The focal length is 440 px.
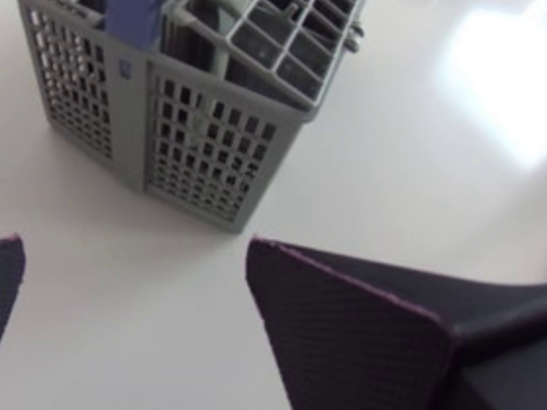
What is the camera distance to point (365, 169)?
0.306m

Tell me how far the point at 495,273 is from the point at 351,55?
0.208 meters

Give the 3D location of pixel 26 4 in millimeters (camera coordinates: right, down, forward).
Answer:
(-106, -89, 160)

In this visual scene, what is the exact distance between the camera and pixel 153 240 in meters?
0.242

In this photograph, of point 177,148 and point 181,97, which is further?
point 177,148

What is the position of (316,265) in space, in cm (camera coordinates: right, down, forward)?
(0.8, 1.1, 8.1)

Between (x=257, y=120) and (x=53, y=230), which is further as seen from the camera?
(x=53, y=230)

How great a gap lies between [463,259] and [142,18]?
26.2cm

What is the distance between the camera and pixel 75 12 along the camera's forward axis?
0.152 metres

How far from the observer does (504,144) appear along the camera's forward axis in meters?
0.365

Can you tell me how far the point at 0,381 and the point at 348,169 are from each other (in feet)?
0.809

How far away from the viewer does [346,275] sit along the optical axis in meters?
0.075

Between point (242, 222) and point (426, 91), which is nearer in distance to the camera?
point (242, 222)

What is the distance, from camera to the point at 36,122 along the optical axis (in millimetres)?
253

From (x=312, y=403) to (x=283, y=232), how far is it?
7.25 inches

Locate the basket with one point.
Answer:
[195,53]

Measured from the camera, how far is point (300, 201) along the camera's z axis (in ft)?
0.920

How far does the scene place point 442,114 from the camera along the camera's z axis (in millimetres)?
356
